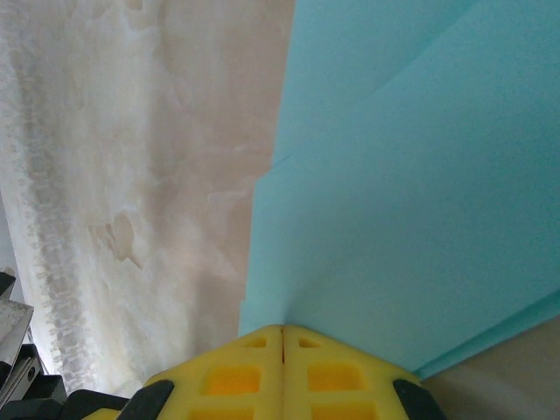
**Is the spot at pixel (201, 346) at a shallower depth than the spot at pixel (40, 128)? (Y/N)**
Y

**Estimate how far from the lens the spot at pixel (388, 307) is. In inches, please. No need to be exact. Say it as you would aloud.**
three inches

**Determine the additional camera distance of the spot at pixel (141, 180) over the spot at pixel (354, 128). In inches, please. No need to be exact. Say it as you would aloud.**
three inches

